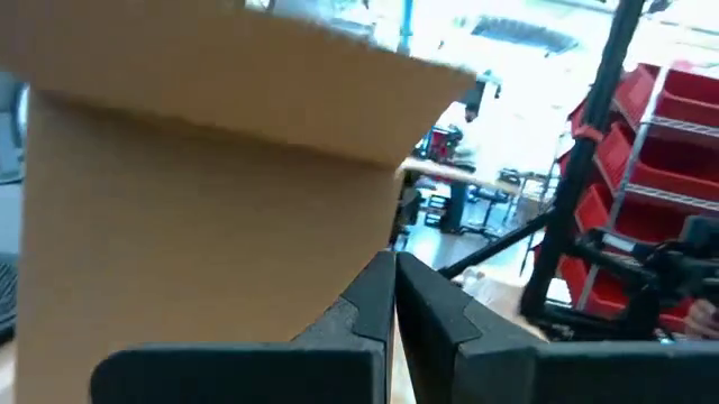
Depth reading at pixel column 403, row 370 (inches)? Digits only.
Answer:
18.9
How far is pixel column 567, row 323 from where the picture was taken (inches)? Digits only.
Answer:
29.1
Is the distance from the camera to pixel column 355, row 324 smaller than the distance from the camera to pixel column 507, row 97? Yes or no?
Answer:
yes
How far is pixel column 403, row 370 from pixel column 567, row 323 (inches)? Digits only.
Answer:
17.7
